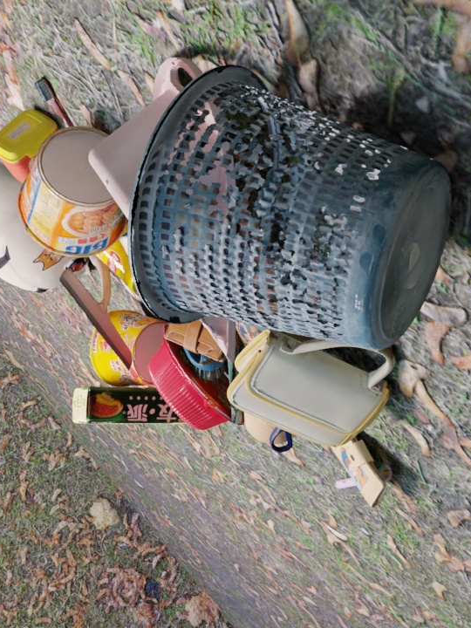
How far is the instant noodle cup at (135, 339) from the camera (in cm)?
135.5
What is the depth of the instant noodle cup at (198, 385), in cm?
121.9
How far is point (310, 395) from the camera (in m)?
0.874
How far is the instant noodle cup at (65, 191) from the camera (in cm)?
104.8
